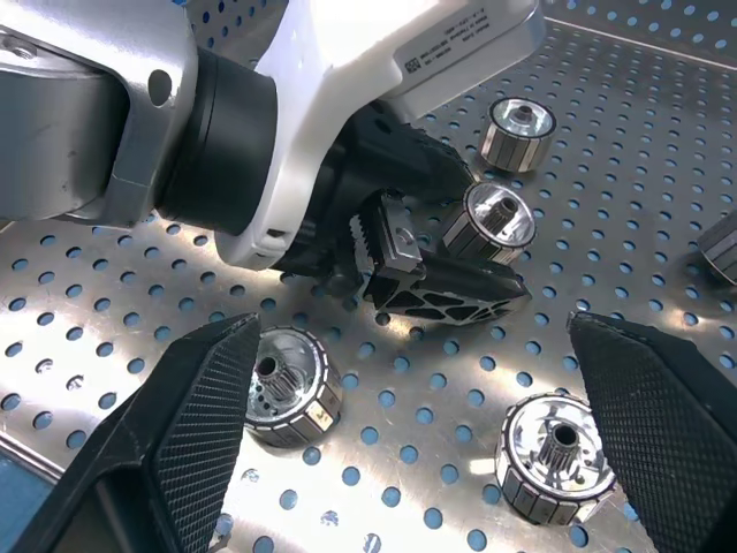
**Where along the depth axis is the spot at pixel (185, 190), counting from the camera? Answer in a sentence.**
That's 0.116 m.

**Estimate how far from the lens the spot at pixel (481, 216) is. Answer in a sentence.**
The spot at pixel (481, 216) sits about 0.196 m away.

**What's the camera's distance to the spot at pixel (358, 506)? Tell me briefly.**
0.155 m.

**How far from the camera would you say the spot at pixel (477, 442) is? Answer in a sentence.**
The depth is 0.169 m.

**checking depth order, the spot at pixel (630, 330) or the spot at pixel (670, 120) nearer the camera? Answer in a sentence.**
I'd say the spot at pixel (630, 330).

